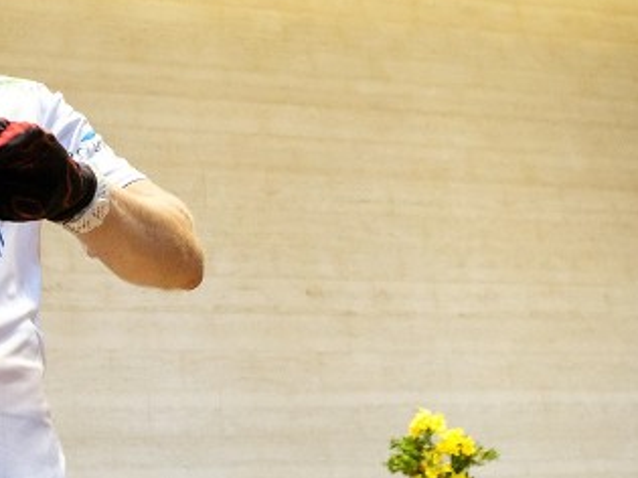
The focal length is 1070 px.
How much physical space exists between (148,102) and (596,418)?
6918 mm

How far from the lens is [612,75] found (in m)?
16.7

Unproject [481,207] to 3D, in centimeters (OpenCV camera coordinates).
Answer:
(213, -43, 1476)

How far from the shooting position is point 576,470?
45.0ft

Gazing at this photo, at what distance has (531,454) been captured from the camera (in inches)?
536

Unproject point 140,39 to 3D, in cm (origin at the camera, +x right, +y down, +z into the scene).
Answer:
(-235, -263, 1387)

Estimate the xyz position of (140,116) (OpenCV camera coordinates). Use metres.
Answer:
(-2.28, -1.56, 13.47)

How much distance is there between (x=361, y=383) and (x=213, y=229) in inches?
102

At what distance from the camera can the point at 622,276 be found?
50.0 ft

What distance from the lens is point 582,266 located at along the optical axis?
592 inches

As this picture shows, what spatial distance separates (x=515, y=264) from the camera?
1466 cm

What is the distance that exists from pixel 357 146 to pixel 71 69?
3.91 m

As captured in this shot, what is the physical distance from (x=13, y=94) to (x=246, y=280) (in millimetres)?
11901

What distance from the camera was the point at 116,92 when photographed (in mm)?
13504

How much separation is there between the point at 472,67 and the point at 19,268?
15.0 metres

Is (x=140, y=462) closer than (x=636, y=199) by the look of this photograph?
Yes

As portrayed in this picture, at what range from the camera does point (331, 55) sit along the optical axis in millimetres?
14869

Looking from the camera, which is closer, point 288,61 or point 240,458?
point 240,458

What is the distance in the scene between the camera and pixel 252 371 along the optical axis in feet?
41.8

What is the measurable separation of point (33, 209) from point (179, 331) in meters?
11.8
